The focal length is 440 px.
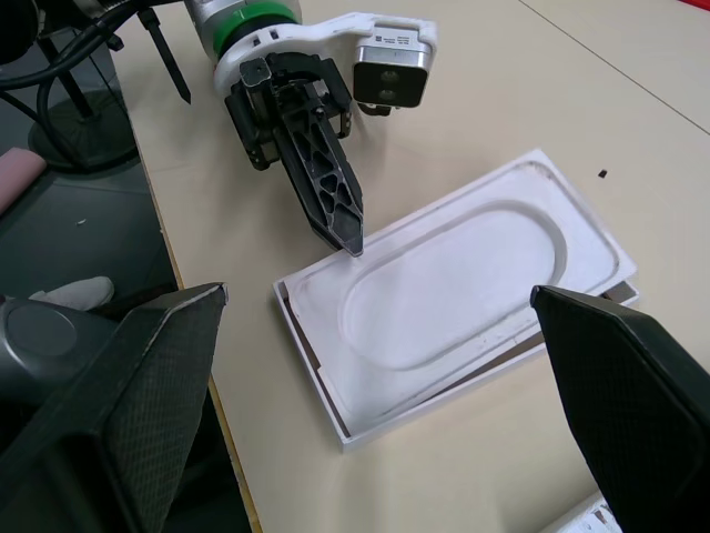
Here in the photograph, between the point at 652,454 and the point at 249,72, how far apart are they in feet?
0.70

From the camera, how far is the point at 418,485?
0.20 m

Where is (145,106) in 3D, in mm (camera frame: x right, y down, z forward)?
(-178, -138, 380)

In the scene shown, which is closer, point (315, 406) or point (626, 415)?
point (626, 415)

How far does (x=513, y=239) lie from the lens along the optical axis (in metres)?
0.23

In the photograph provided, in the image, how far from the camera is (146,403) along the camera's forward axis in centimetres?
6.2

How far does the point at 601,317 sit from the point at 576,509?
161mm

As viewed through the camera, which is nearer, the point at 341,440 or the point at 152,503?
the point at 152,503

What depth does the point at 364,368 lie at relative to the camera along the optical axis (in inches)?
8.81

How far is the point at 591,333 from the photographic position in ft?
0.26

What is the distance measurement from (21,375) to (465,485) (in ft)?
1.12

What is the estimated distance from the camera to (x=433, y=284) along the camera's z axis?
0.765 feet

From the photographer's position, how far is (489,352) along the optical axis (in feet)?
0.72

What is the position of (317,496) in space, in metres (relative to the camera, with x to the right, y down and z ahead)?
(-0.015, 0.109, 0.203)

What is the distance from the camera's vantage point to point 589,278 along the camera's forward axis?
21.9 cm

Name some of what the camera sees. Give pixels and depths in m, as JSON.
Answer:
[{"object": "white box", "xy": [323, 381], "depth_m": 0.225}]

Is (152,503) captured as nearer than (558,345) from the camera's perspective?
Yes

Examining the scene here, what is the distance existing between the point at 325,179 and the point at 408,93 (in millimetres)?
72
